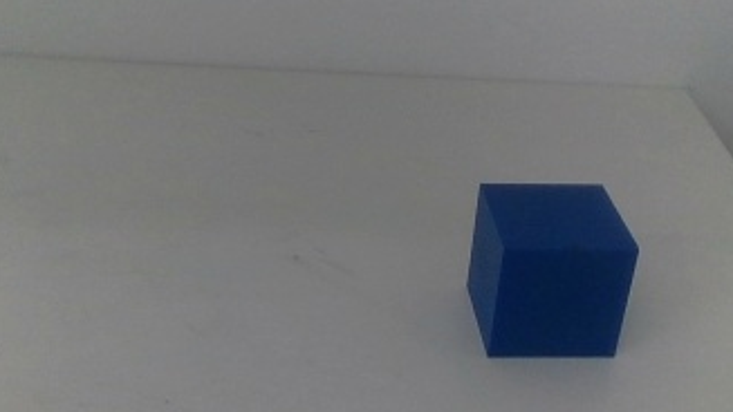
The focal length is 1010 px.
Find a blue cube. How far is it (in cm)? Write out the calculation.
Pixel: (557, 251)
Opposite edges: (549, 355), (557, 187)
Size in pixels = √((557 - 549)² + (355 - 187)²) = 168 px
True size ≈ 6.8 cm
Depth = focal length · true size / size in pixels = 1010 · 6.8 / 168 = 40.9 cm
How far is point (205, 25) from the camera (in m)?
0.65
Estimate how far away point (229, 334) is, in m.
0.41
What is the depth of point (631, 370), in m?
0.41
